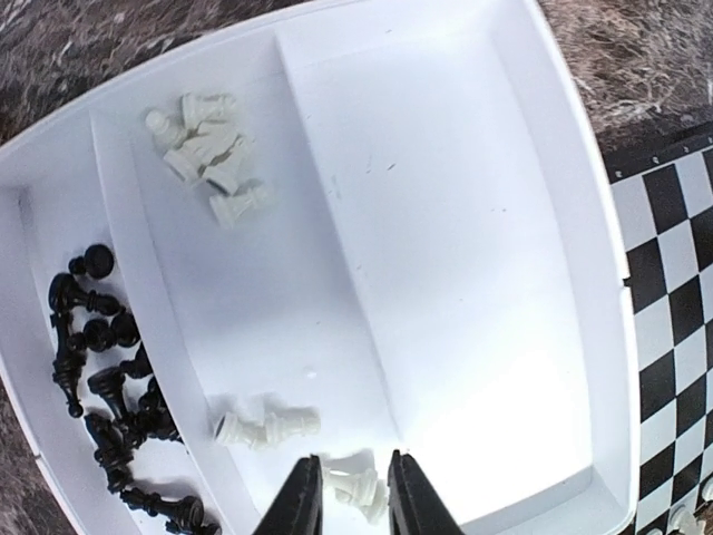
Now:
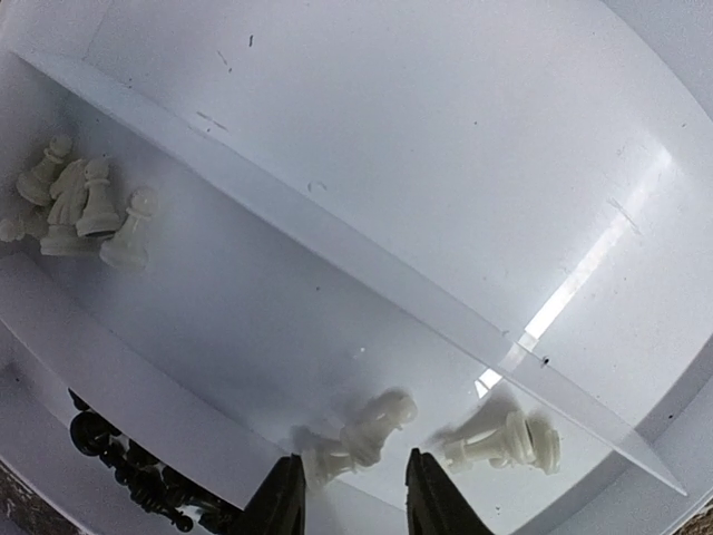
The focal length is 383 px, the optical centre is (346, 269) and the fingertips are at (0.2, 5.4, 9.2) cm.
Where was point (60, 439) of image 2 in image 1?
[27, 279]
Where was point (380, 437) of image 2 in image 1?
[288, 434]
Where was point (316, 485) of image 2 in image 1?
[216, 439]
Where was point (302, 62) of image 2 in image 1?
[406, 203]
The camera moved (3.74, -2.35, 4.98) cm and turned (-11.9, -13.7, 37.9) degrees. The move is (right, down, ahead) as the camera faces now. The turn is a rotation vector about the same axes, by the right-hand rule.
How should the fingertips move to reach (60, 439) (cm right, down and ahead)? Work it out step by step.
Match in image 1: (27, 279)
Lens distortion: too large to triangulate
Depth by eye ≈ 13.3 cm
Right of the camera ≈ -13.5 cm
Down from the camera ≈ 8.1 cm
From the fingertips = (right, down, depth) - fingertips = (-13.5, 8.1, 13.3) - (0.2, 5.4, 9.2) = (-13.7, 2.7, 4.1) cm
Would the fingertips close on that exact spot? no
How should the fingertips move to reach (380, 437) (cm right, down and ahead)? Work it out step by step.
Match in image 1: (288, 434)
Lens distortion: small
Corrected for the turn = (288, 434) rotated by (11.9, 13.7, -37.9) degrees = (459, 326)
Disparity in y = 326 - 437 = -111 px
Pixels from centre = 326 - 269 = 57 px
Depth = (focal length × move down - pixels from centre × move ahead) / disparity = (383 × (-2.35) - 57 × 4.98) / (-111) = (-900.05 - 283.86) / (-111) = -1183.91 / (-111) = 10.7 cm
Right of the camera ≈ 1.0 cm
Down from the camera ≈ 5.0 cm
From the fingertips = (right, down, depth) - fingertips = (1.0, 5.0, 10.7) - (0.2, 5.4, 9.2) = (0.8, -0.4, 1.5) cm
Would the fingertips close on that exact spot? maybe
